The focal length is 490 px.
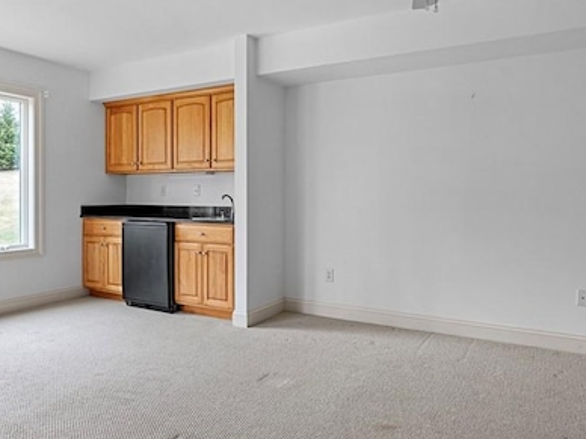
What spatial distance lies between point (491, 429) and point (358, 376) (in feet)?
2.85

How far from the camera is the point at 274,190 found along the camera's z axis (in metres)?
4.61

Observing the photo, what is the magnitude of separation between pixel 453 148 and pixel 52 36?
11.6 feet

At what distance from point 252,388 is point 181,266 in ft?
6.66

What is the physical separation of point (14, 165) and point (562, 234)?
4.91 m

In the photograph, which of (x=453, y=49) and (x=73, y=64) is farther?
(x=73, y=64)

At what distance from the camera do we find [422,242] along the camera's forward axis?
4.21m

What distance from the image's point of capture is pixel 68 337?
3885 mm

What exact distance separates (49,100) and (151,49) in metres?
1.32

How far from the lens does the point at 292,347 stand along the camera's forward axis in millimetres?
3720

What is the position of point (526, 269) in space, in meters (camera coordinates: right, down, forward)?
(1.77, 0.37, 3.83)

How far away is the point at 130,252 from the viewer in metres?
4.95

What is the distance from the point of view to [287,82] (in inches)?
177

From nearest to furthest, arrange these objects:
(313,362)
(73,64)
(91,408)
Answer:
(91,408) < (313,362) < (73,64)

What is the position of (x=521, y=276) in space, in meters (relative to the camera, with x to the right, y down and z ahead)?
(1.75, 0.43, 3.85)

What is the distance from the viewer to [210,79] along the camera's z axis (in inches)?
179

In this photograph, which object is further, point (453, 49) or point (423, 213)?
point (423, 213)

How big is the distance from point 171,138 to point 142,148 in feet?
1.41

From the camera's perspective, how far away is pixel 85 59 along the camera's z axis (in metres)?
4.82

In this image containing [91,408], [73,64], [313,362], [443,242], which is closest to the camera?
[91,408]

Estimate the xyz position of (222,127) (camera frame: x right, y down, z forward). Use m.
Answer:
(-0.69, -0.90, 4.72)

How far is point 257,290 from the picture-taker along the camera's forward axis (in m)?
4.39

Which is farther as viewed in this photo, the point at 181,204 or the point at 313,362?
the point at 181,204
